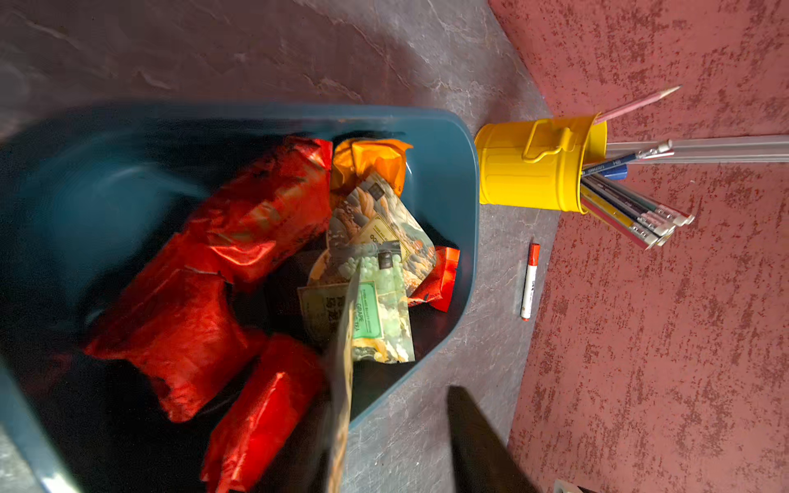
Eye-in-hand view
**Question:** How far ahead, along the approach direction, is the yellow pencil cup from the gripper fingers? (Unit: cm) Roughly is fine. Number only.
**Answer:** 21

**Question:** In the end effector's frame, what is the left/right and up/down move toward the yellow pencil cup? (Unit: cm) Roughly is fine. Number only. Use signs: + is right and up.
**Answer:** (+14, +4)

